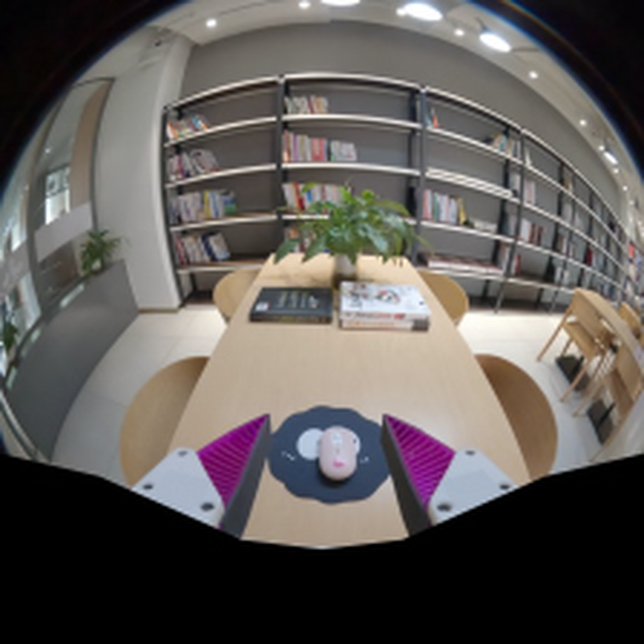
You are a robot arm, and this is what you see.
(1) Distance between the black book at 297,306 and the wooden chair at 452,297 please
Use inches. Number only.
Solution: 28.2
